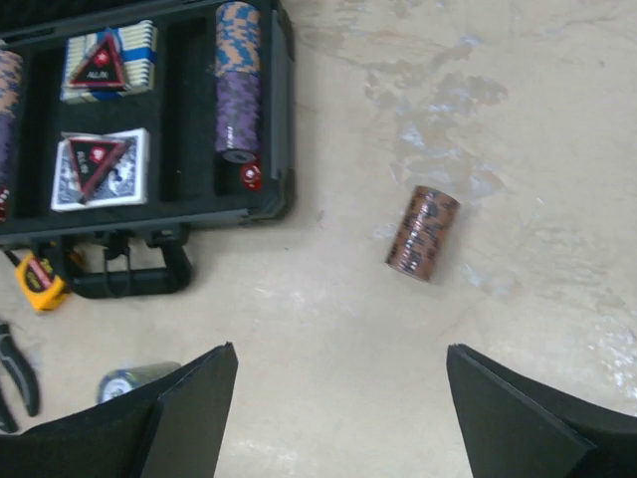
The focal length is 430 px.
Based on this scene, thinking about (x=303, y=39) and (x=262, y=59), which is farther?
(x=303, y=39)

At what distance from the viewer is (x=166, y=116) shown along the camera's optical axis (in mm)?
400

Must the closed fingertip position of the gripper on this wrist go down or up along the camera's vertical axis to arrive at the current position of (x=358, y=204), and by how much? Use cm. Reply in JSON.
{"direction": "up", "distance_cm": 6.8}

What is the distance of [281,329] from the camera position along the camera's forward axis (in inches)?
15.12

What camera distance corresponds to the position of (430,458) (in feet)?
1.08

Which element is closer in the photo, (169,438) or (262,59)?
(169,438)

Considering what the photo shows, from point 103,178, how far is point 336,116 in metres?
0.21

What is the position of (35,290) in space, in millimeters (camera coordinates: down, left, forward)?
(51, 278, 440)

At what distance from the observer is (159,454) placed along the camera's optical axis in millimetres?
84

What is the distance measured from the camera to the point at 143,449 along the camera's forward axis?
78 millimetres

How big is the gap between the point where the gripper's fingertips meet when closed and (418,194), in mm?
215

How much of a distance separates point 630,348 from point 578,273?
0.07 m

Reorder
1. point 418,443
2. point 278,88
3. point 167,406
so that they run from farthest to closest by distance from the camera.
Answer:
point 278,88 → point 418,443 → point 167,406

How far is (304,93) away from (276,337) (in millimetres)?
231

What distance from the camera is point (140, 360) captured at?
0.42 metres

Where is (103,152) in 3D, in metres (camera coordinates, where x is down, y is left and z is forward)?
(-0.075, 0.186, 0.387)

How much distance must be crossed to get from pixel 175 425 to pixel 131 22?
0.43 m

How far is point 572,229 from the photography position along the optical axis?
330 millimetres

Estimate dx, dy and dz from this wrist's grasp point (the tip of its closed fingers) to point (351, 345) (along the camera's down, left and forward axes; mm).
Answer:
(52, -21, 218)

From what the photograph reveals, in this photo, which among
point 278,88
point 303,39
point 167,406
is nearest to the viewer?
point 167,406

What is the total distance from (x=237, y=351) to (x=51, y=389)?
0.20 m

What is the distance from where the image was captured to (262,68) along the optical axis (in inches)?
14.86

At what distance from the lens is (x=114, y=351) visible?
0.43 m

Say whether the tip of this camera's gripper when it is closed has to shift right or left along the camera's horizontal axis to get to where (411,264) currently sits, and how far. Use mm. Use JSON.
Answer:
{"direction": "right", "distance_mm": 63}

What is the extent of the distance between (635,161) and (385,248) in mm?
211

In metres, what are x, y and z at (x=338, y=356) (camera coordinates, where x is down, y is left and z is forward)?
(0.099, -0.018, 0.365)

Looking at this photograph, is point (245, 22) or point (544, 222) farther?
point (245, 22)
